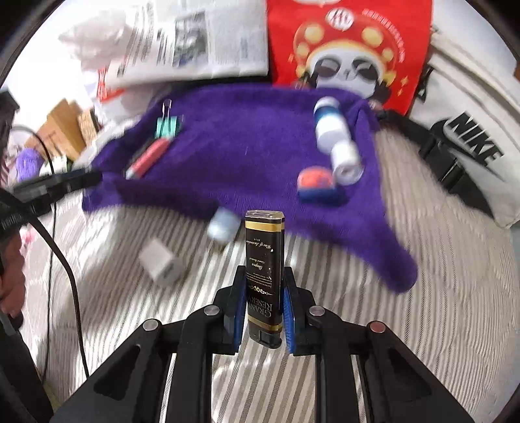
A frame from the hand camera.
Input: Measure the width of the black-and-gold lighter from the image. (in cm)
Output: 1.9 cm
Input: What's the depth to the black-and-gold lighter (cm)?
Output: 9.9 cm
